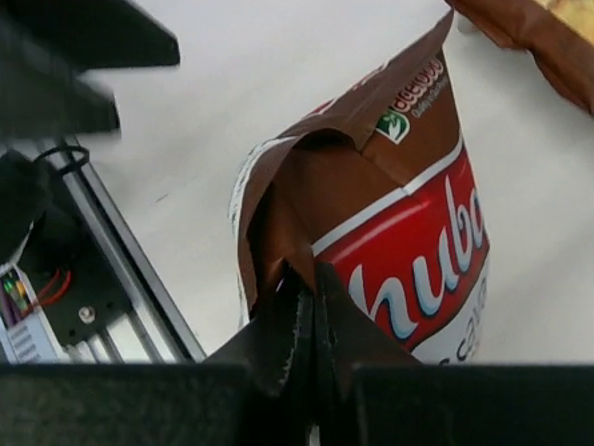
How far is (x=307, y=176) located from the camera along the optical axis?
148 millimetres

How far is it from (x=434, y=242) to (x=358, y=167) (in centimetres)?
3.7

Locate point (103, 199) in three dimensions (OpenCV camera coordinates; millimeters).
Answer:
(-193, -24, 530)

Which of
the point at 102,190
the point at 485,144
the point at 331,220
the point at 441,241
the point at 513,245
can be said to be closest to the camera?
the point at 331,220

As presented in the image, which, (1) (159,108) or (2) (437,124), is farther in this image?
(1) (159,108)

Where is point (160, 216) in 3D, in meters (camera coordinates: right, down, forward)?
(-0.131, -0.006, 0.510)

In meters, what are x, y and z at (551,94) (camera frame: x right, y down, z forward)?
(0.244, -0.123, 0.484)

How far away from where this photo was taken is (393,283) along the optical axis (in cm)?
15.8

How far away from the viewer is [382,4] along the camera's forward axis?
56.1 cm

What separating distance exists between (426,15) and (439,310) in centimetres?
45.7

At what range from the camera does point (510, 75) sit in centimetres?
49.9

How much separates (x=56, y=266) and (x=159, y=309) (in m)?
0.10

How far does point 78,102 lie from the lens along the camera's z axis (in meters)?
0.15

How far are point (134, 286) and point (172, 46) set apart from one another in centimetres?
30.3

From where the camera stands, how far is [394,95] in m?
0.18

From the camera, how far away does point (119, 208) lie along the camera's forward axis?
0.52 metres

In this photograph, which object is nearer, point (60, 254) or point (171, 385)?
point (171, 385)

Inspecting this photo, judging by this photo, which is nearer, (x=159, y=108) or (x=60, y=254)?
(x=60, y=254)

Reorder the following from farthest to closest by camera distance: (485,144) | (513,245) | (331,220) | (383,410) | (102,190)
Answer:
1. (102,190)
2. (485,144)
3. (513,245)
4. (331,220)
5. (383,410)

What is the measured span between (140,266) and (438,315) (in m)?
0.38

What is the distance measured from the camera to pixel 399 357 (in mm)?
80

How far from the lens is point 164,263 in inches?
19.31

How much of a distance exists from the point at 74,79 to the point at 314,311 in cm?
10.0
